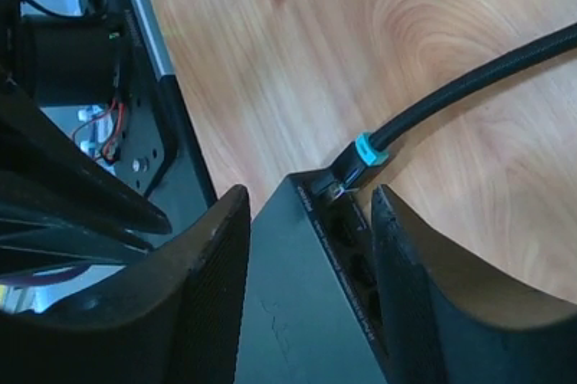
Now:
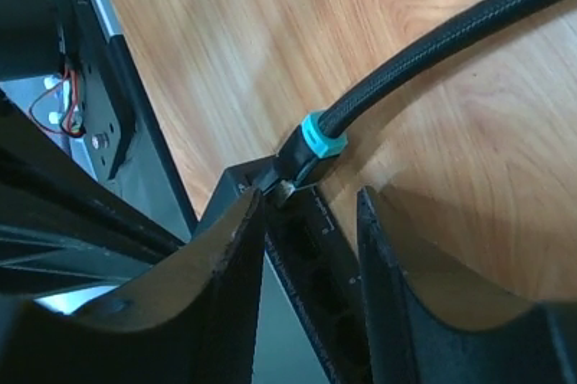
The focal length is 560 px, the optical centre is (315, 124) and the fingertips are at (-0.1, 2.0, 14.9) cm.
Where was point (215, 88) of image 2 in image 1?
[267, 121]
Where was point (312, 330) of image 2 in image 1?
[352, 296]
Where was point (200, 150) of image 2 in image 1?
[242, 171]
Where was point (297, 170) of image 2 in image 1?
[347, 176]
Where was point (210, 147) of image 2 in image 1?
[254, 168]
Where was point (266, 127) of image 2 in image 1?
[313, 151]
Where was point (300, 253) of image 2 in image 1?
[341, 241]
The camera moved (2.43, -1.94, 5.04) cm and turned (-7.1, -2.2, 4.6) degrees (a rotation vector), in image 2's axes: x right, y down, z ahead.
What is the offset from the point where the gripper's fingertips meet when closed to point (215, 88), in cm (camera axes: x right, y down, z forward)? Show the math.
In image 1: (267, 121)
Lens distortion: small
Corrected for the turn = (267, 121) rotated by (7.1, 2.2, -4.6) degrees = (285, 54)
Disparity in x = 285 - 215 = 70 px
Pixels from centre = 285 - 315 = -30 px
Depth = (focal length * move right - pixels from centre * move ahead) / disparity = (560 * 2.43 - (-30) * 5.04) / 70 = (1360.8 - (-151.2)) / 70 = 1512 / 70 = 21.6 cm
Right of the camera = (x - centre x) * depth / focal length = (215 - 315) * 21.6 / 560 = -3.9 cm
Down from the camera = (y - centre y) * depth / focal length = (88 - 124) * 21.6 / 560 = -1.4 cm
From the fingertips = (right, down, depth) - fingertips = (-3.9, -1.4, 21.6) - (-0.1, 2.0, 14.9) = (-3.8, -3.4, 6.7) cm
Would closing now pinch that exact spot? no
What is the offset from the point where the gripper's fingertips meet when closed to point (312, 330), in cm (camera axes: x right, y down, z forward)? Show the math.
In image 1: (352, 296)
Lens distortion: small
Corrected for the turn = (352, 296) rotated by (7.1, 2.2, -4.6) degrees = (383, 219)
Disparity in y = 219 - 330 = -111 px
Pixels from centre = 219 - 124 = 95 px
Depth = (focal length * move down - pixels from centre * move ahead) / disparity = (560 * (-1.94) - 95 * 5.04) / (-111) = (-1086.4 - 478.8) / (-111) = -1565.2 / (-111) = 14.1 cm
Right of the camera = (x - centre x) * depth / focal length = (312 - 315) * 14.1 / 560 = -0.1 cm
Down from the camera = (y - centre y) * depth / focal length = (330 - 124) * 14.1 / 560 = 5.2 cm
From the fingertips = (right, down, depth) - fingertips = (-0.1, 5.2, 14.1) - (-0.1, 2.0, 14.9) = (0.0, 3.2, -0.8) cm
Would closing now pinch that exact spot? maybe
